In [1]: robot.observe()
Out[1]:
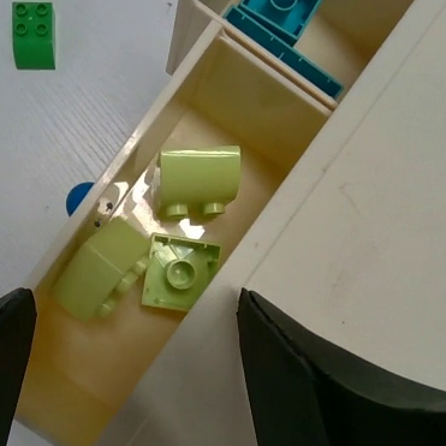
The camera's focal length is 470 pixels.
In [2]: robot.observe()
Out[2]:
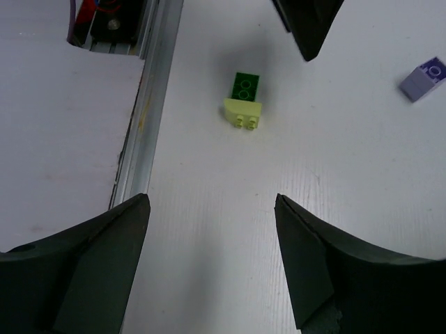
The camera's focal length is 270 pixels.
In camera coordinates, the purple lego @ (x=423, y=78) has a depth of 33.6 cm.
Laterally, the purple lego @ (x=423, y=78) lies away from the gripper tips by 25.4 cm right.
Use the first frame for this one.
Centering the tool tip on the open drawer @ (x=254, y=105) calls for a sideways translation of 4.5 cm right.
